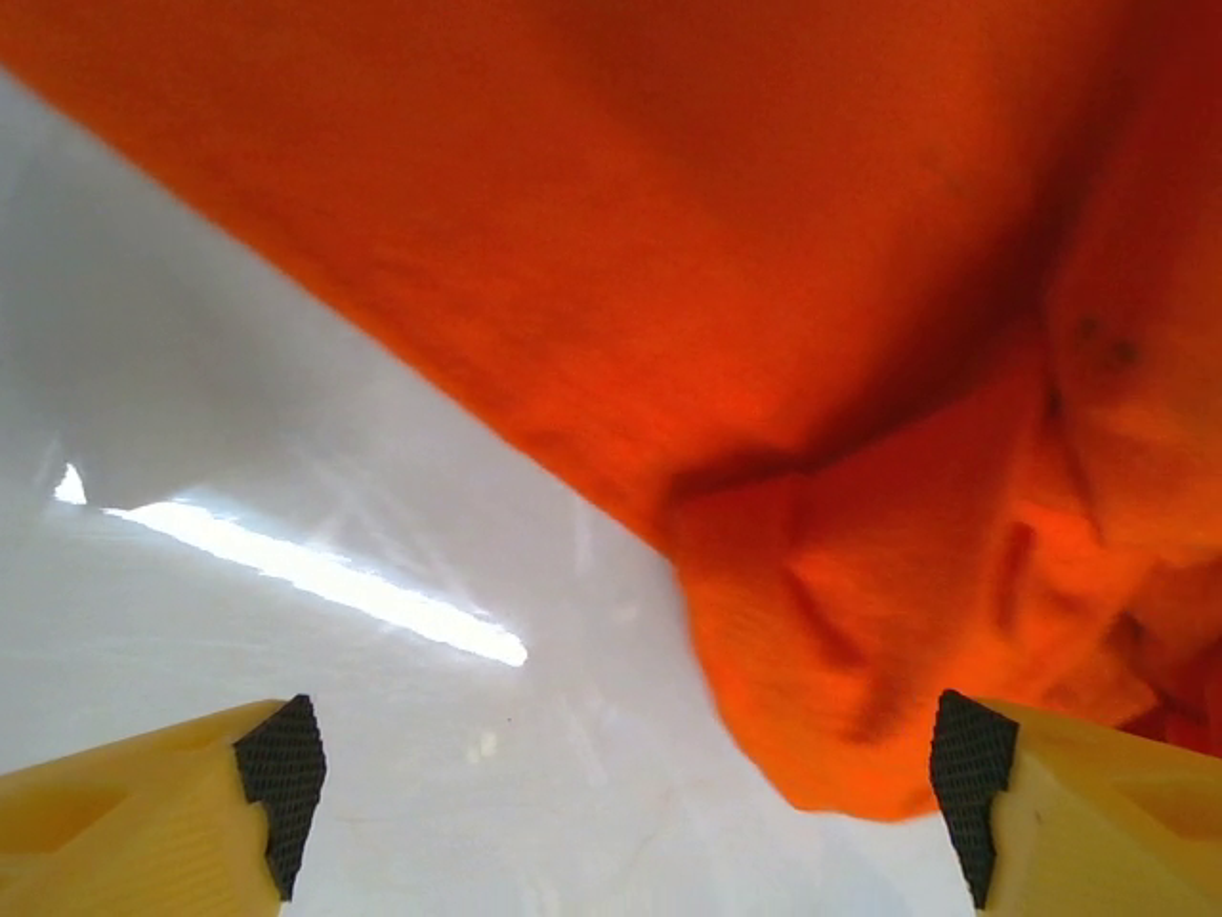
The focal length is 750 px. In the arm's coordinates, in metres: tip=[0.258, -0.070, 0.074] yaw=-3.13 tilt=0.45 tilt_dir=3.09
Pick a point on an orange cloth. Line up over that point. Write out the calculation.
Orange cloth: at (770, 266)
Spot straight below the gripper: (487, 519)
Error right in the image ~ 0.056 m
Error up in the image ~ 0.041 m
Image right, in the arm's axes = (cos(yaw), sin(yaw)) = (cos(-3.13), sin(-3.13)) = (-1.000, -0.012)
Image up, in the arm's axes = (-sin(yaw), cos(yaw)) = (0.012, -1.000)
Move = error right * image right + error up * image up = 0.056 * (-1.000, -0.012) + 0.041 * (0.012, -1.000) = (-0.056, -0.042) m
New position = tip + move = (0.258, -0.070) + (-0.056, -0.042) = (0.202, -0.112) m
Distance to move = sqrt((-0.056)**2 + (-0.042)**2) = 0.070 m
Lined up before the move (within 0.02 m)? 0.070 >= 0.02, so no
